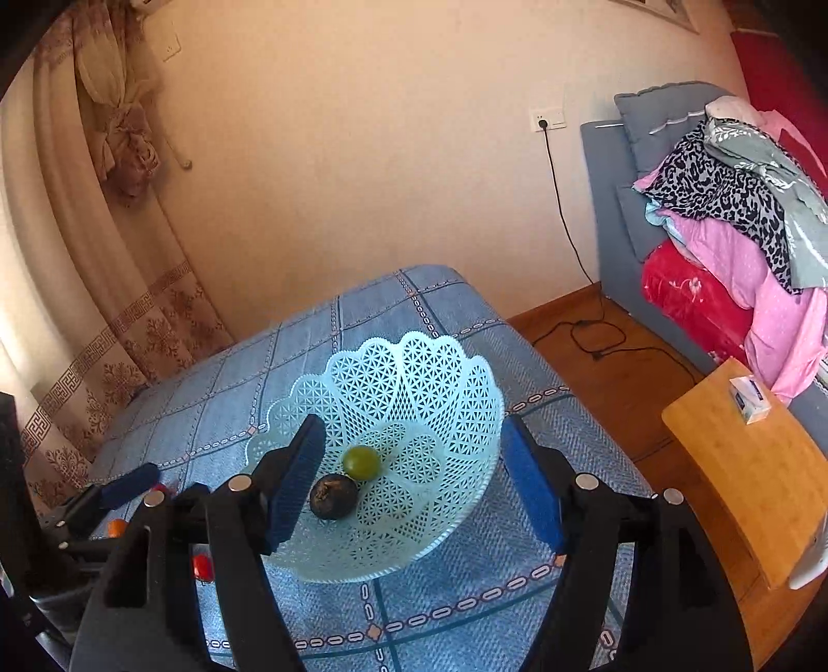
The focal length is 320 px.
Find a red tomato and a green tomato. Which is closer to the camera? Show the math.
Red tomato: at (202, 565), depth ≈ 18.5 cm
Green tomato: at (360, 463), depth ≈ 22.8 cm
Depths: 18.5 < 22.8
Answer: red tomato
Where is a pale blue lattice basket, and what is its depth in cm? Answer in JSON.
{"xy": [415, 400], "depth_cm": 28.0}
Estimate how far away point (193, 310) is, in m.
1.046
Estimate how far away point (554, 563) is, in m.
0.142
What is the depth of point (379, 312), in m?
0.458
